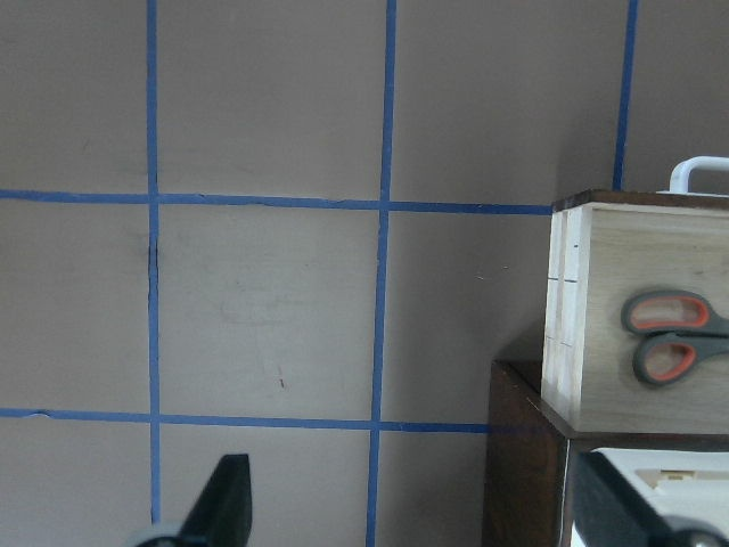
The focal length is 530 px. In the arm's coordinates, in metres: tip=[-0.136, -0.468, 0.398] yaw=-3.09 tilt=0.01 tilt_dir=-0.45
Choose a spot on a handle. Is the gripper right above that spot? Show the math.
Handle: pixel (702, 162)
Where the gripper would land: (381, 290)
Offset right in the picture ≈ 0.242 m
Offset up in the picture ≈ 0.116 m
Picture right, in the arm's axes = (cos(yaw), sin(yaw)) = (cos(-3.09), sin(-3.09)) = (-0.999, -0.052)
Picture up, in the arm's axes = (-sin(yaw), cos(yaw)) = (0.052, -0.999)
Move = offset right × picture right + offset up × picture up = 0.242 × (-0.999, -0.052) + 0.116 × (0.052, -0.999) = (-0.236, -0.128) m
Target = tip + move = (-0.136, -0.468) + (-0.236, -0.128) = (-0.372, -0.596) m
Length of the move = √((-0.236)² + (-0.128)²) = 0.268 m
Lined up (within 0.02 m)? 0.268 ≥ 0.02, so no
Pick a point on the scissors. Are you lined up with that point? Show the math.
Scissors: pixel (685, 333)
Where the gripper would land: (381, 290)
Offset right in the picture ≈ 0.247 m
Offset up in the picture ≈ -0.021 m
Picture right, in the arm's axes = (cos(yaw), sin(yaw)) = (cos(-3.09), sin(-3.09)) = (-0.999, -0.052)
Picture up, in the arm's axes = (-sin(yaw), cos(yaw)) = (0.052, -0.999)
Move = offset right × picture right + offset up × picture up = 0.247 × (-0.999, -0.052) + (-0.021) × (0.052, -0.999) = (-0.248, 0.008) m
Target = tip + move = (-0.136, -0.468) + (-0.248, 0.008) = (-0.384, -0.460) m
Length of the move = √((-0.248)² + 0.008²) = 0.248 m
Lined up (within 0.02 m)? 0.248 ≥ 0.02, so no
